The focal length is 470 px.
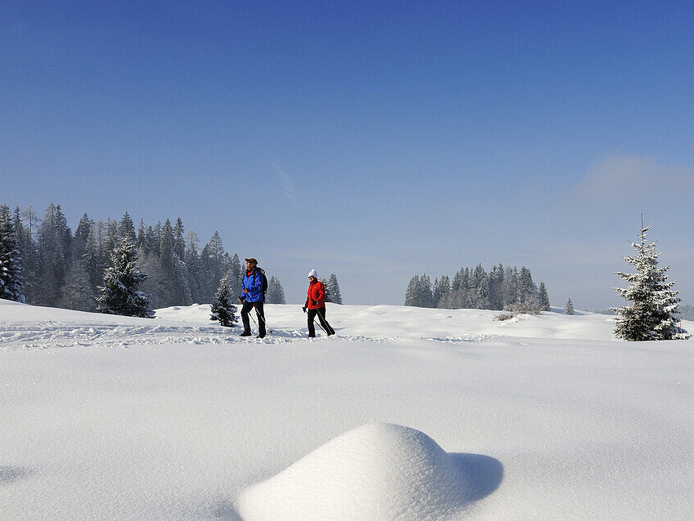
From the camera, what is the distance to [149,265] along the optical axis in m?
62.8

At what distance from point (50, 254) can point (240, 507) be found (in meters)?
78.3

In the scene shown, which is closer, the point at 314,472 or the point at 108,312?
the point at 314,472

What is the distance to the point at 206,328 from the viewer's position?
49.9 feet

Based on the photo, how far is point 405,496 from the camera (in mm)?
2553

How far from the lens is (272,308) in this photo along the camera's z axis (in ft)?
123

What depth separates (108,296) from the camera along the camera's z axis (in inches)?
1226

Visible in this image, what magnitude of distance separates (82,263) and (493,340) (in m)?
62.1

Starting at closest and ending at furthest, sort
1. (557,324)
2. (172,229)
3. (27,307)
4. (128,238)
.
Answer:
(27,307), (557,324), (128,238), (172,229)

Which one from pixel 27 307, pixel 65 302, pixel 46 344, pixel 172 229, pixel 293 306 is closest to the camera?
pixel 46 344

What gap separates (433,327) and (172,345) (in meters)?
18.7

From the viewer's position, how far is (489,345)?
870 cm

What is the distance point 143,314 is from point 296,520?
31.7 meters

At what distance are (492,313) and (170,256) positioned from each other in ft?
167

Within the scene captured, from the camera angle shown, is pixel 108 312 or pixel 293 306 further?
pixel 293 306

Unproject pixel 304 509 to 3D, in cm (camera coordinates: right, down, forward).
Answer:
(-23, 138, 267)

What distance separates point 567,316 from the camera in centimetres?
2894

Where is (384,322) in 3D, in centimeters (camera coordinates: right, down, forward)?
(221, 358, 2736)

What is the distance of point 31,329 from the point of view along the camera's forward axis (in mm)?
11782

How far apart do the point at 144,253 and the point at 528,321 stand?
63068mm

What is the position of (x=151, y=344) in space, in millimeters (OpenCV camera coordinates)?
(-3415, 1473, 8659)

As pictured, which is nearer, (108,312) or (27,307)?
(27,307)

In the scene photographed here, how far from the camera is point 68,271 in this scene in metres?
62.8
